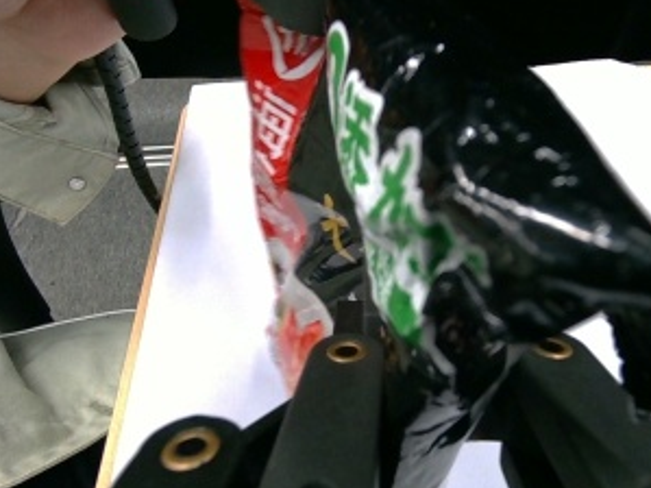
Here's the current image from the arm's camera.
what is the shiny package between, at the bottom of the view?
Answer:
it's between the black gripper fingers.
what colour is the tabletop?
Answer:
the tabletop is white.
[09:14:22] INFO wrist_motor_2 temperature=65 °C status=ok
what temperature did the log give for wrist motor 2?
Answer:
it gave 65 °c.
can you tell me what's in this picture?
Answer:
a shiny black, red and green plastic package is up close by a black gripper over a white table, with part of a person in pale clothes on the left.
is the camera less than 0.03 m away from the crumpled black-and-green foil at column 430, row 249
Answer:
No.
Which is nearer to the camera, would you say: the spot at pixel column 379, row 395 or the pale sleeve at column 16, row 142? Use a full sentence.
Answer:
Looking at the spot at pixel column 379, row 395 and the pale sleeve at column 16, row 142, the camera sits closer to the spot at pixel column 379, row 395.
